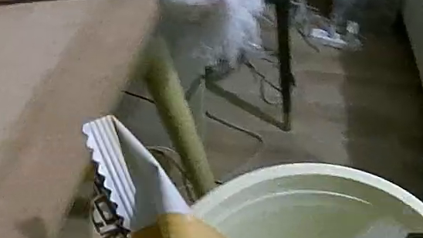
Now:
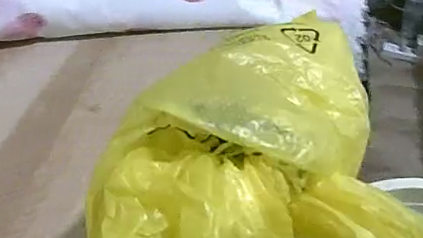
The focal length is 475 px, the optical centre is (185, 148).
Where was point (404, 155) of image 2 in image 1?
[328, 142]
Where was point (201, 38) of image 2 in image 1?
[65, 7]
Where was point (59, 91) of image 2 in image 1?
out of view
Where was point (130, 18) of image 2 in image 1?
out of view
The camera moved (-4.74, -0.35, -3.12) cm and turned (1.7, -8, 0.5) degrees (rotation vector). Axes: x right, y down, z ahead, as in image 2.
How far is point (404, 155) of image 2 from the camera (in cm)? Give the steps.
Same point in image 1: (328, 142)
Lens distortion: too large to triangulate
Depth by eye ≈ 116.5 cm
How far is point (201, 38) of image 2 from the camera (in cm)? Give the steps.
Same point in image 1: (65, 7)
Lens distortion: too large to triangulate
Depth by eye ≈ 33.4 cm
